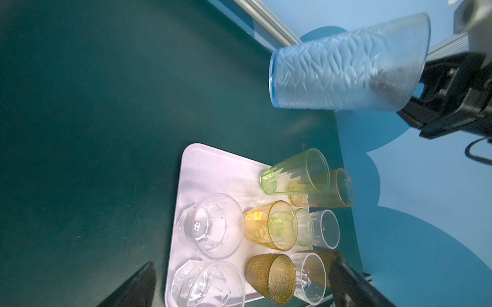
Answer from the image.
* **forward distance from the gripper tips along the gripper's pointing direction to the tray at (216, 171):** 0.250 meters
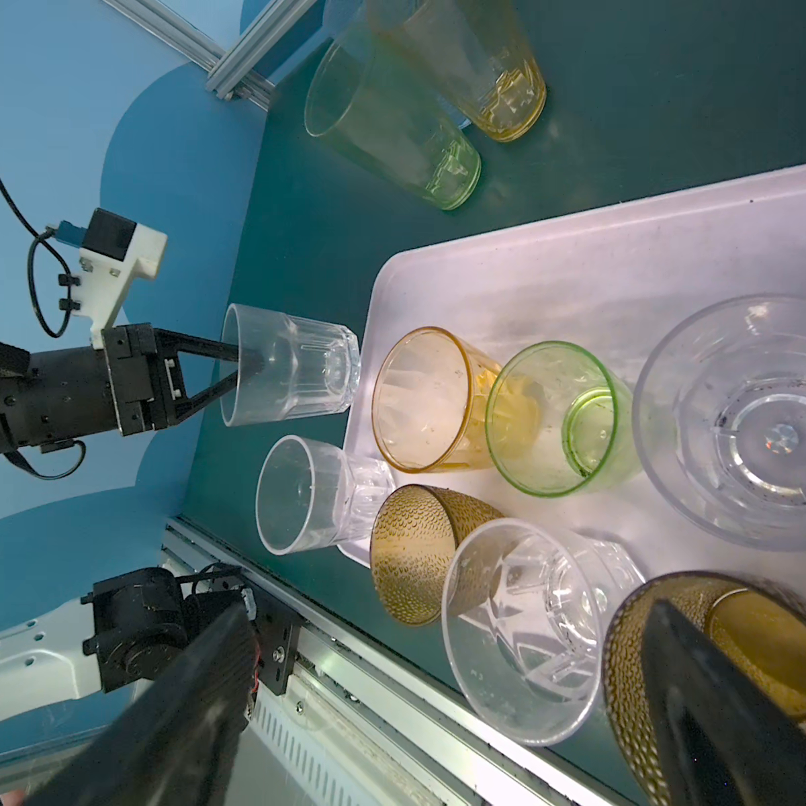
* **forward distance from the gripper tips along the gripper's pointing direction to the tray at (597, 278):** 0.240 meters
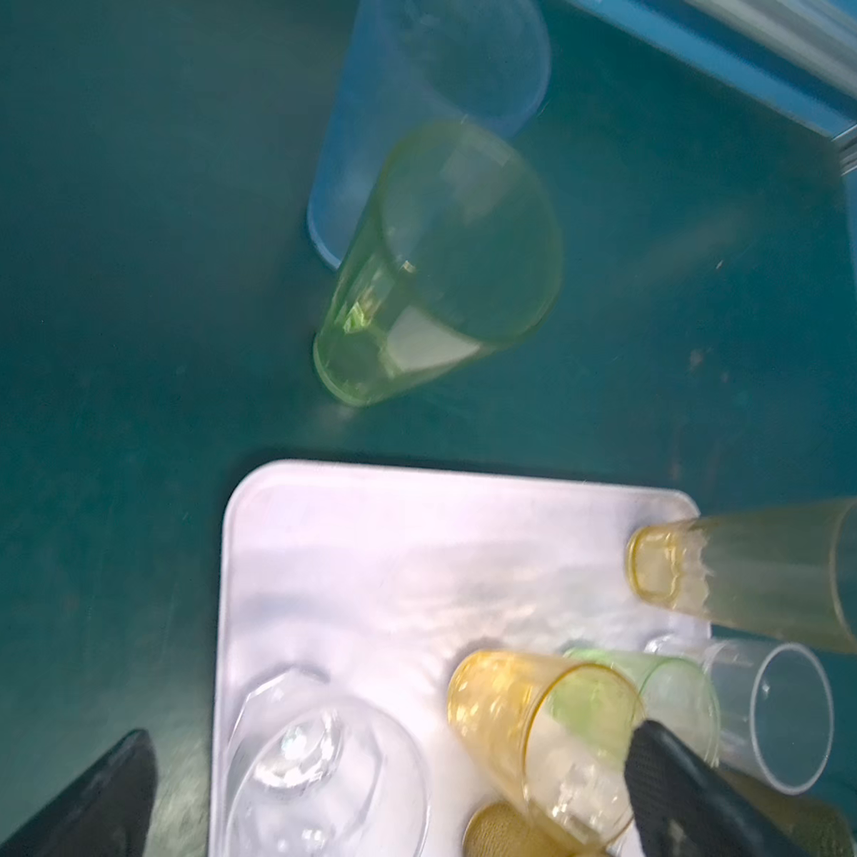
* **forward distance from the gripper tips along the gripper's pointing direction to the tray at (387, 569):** 0.179 meters
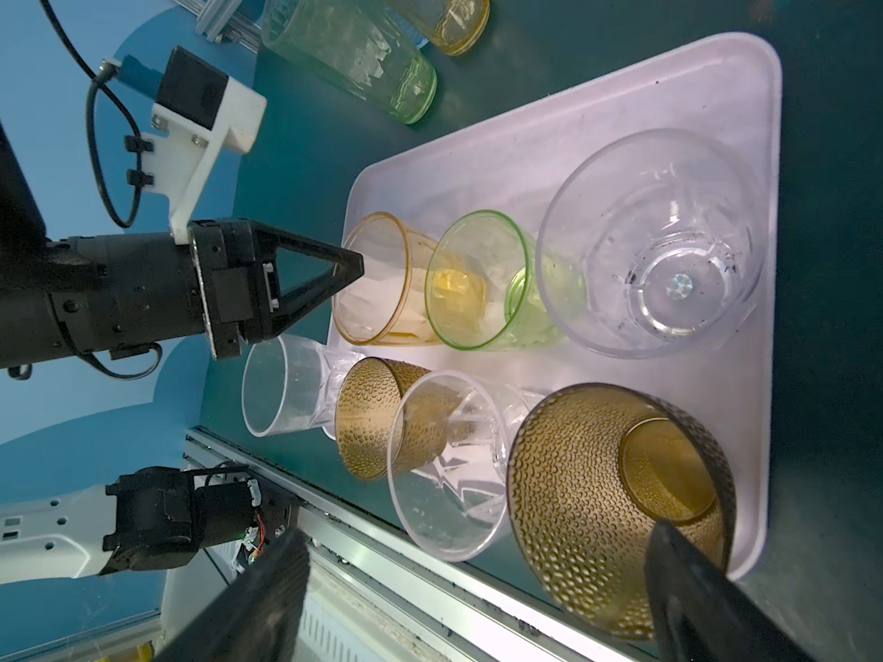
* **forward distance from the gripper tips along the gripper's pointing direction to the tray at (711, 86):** 0.194 meters
